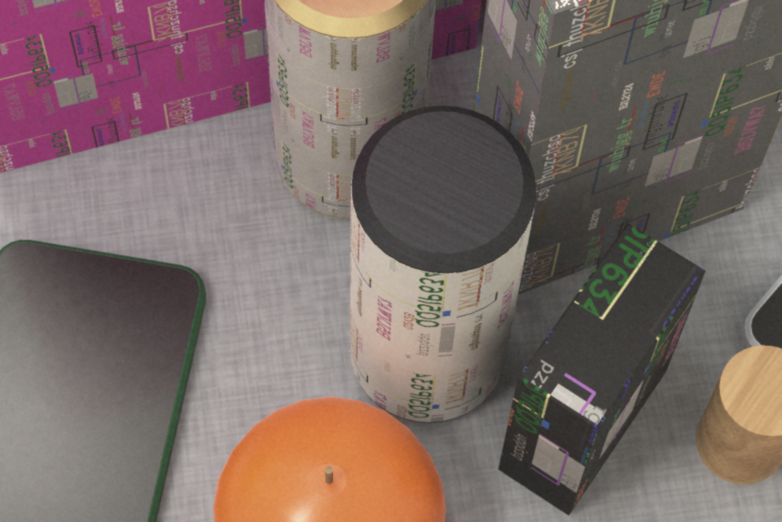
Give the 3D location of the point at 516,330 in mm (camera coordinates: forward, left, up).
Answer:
(725, -43, -24)

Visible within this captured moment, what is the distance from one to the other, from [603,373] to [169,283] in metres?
0.171

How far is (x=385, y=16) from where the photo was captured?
0.621m

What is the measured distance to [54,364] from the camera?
2.320 feet

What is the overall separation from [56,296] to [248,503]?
12.4 centimetres

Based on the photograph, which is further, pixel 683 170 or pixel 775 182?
pixel 775 182

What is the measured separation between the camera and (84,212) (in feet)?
2.426

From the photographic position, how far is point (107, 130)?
74.0 centimetres

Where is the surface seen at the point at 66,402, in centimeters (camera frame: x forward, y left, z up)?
(70.2, 10.8, -4.7)

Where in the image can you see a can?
[437,259]

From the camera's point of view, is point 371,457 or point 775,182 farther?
point 775,182

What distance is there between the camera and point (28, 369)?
2.318ft

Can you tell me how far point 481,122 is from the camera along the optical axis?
606 millimetres

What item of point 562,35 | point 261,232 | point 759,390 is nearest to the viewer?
point 562,35

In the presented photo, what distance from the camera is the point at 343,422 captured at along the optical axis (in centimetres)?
64.4

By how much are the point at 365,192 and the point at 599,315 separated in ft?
0.284

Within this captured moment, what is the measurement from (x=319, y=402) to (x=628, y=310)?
10.1 cm

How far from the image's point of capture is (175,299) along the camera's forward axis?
2.355 ft

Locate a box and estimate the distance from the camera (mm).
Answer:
[598,368], 625 mm
